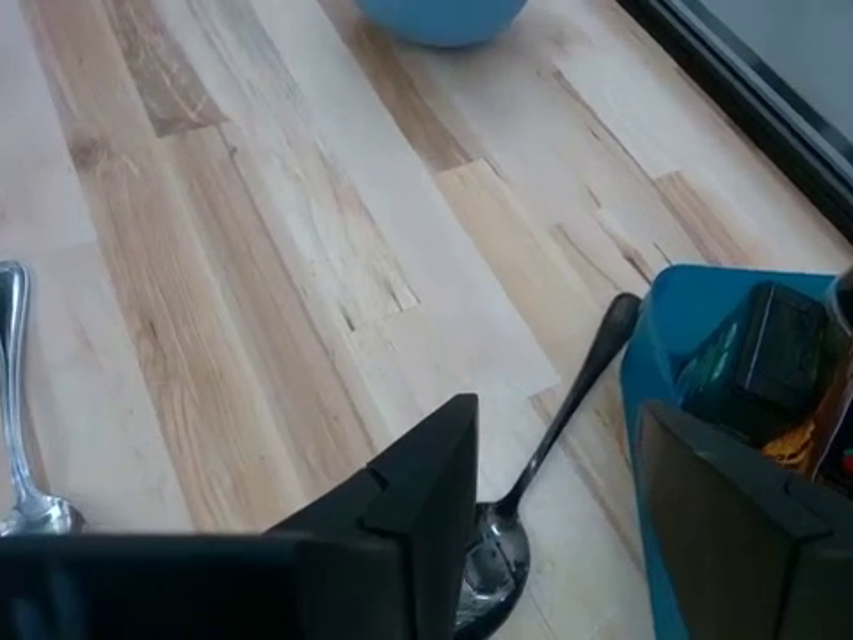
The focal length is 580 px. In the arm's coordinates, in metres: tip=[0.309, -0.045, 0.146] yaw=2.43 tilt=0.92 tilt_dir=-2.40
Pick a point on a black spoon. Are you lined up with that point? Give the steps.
Black spoon: at (496, 569)
Where the gripper would land if lowered vertically: (481, 555)
Offset right in the picture ≈ 0.006 m
Offset up in the picture ≈ -0.005 m
Picture right, in the arm's axes = (cos(yaw), sin(yaw)) = (cos(2.43), sin(2.43)) = (-0.757, 0.653)
Picture up, in the arm's axes = (-sin(yaw), cos(yaw)) = (-0.653, -0.757)
Move = offset right × picture right + offset up × picture up = 0.006 × (-0.757, 0.653) + (-0.005) × (-0.653, -0.757) = (-0.001, 0.008) m
Goal = tip + move = (0.309, -0.045) + (-0.001, 0.008) = (0.308, -0.037) m
Distance to move = √((-0.001)² + 0.008²) = 0.008 m
Lined up (within 0.02 m)? 0.008 < 0.02, so yes
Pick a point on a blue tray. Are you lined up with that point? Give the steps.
Blue tray: at (693, 296)
Where the gripper would land if lowered vertically: (481, 555)
Offset right in the picture ≈ 0.092 m
Offset up in the picture ≈ 0.109 m
Picture right, in the arm's axes = (cos(yaw), sin(yaw)) = (cos(2.43), sin(2.43)) = (-0.757, 0.653)
Picture up, in the arm's axes = (-sin(yaw), cos(yaw)) = (-0.653, -0.757)
Move = offset right × picture right + offset up × picture up = 0.092 × (-0.757, 0.653) + 0.109 × (-0.653, -0.757) = (-0.141, -0.022) m
Goal = tip + move = (0.309, -0.045) + (-0.141, -0.022) = (0.168, -0.067) m
Distance to move = √((-0.141)² + (-0.022)²) = 0.143 m
Lined up (within 0.02 m)? 0.143 ≥ 0.02, so no
